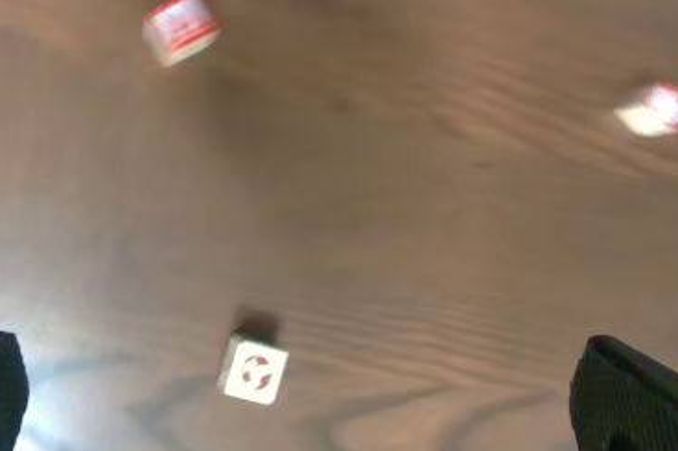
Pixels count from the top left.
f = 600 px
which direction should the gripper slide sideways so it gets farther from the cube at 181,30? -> right
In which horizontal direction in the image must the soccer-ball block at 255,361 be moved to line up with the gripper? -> right
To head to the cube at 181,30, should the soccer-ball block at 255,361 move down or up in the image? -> up
